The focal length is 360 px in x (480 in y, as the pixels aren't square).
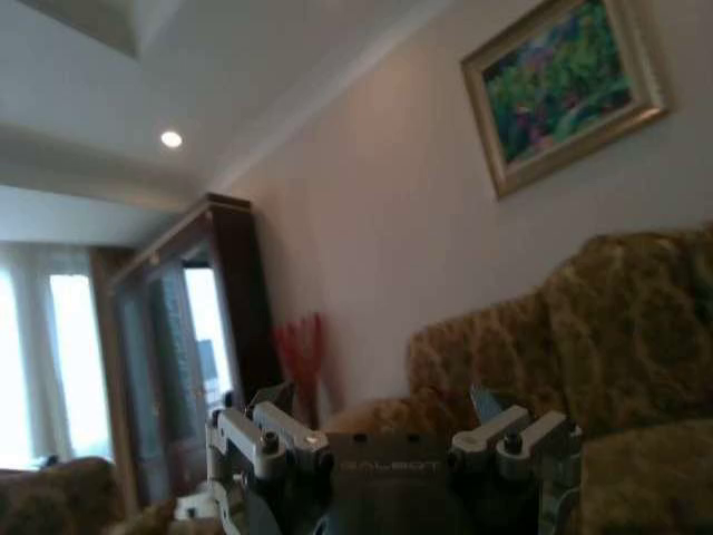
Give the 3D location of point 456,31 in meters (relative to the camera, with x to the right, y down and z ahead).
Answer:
(0.563, -1.060, 2.100)

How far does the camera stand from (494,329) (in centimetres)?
171.2

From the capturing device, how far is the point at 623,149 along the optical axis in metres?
1.704

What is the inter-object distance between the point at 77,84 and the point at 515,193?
250.6cm

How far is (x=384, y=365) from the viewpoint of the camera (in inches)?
91.15

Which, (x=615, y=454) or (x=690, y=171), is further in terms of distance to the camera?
(x=690, y=171)

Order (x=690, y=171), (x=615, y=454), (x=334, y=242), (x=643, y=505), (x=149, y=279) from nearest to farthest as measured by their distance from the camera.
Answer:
1. (x=643, y=505)
2. (x=615, y=454)
3. (x=690, y=171)
4. (x=334, y=242)
5. (x=149, y=279)

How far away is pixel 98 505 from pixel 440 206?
198.1cm

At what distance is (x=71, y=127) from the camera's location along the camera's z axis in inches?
90.91

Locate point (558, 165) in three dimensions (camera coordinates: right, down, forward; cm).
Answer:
(101.7, -41.7, 183.8)

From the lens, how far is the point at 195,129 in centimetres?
272.1

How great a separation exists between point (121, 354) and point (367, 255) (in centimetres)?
246.3

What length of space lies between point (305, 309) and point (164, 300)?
1.204 metres

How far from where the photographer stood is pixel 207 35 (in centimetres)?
205.1

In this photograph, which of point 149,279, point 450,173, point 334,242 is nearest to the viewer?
point 450,173

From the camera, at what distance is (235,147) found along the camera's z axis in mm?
3020

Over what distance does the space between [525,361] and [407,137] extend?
1.217 meters

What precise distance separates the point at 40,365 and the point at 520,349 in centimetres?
366.2

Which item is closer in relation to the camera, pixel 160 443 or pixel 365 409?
pixel 365 409

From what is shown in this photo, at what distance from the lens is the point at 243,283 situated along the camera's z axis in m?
2.656

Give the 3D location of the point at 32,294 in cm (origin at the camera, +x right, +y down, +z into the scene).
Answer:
(-276.8, 13.0, 304.5)

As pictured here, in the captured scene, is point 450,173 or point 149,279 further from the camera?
point 149,279

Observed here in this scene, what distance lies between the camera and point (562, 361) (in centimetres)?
155.1
